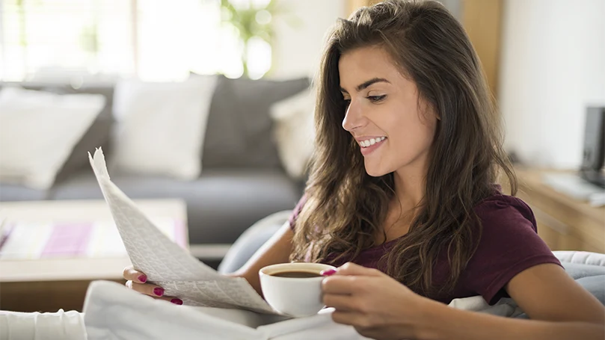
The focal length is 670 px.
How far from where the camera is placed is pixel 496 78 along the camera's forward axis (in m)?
4.18

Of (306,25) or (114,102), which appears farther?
(306,25)

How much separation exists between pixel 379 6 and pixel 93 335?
88 centimetres

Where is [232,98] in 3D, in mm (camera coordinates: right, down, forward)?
(-378, -386, 3631)

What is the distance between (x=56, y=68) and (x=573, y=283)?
5.00 m

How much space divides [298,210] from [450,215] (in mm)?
431

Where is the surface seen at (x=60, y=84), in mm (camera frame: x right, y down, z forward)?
(-1322, -467, 3693)

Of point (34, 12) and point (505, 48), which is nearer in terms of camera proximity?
point (505, 48)

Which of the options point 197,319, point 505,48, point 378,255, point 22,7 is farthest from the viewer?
point 22,7

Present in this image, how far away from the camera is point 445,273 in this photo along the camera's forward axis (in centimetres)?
117

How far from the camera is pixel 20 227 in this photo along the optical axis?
2.32 meters

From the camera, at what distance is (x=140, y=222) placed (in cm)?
85

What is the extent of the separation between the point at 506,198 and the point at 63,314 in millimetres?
769

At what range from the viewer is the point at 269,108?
11.9ft

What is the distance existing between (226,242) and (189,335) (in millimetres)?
2302

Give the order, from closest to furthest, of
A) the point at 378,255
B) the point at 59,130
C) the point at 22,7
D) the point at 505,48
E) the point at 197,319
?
the point at 197,319, the point at 378,255, the point at 59,130, the point at 505,48, the point at 22,7

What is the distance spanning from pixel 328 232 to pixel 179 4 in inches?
172

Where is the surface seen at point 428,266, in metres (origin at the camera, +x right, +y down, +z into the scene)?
(0.22, 0.17, 1.18)

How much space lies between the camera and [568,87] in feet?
10.2

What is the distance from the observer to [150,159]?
11.1ft

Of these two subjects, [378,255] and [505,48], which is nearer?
[378,255]

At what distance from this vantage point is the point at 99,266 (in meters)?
1.93

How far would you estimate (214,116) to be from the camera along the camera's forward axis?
3.57 m
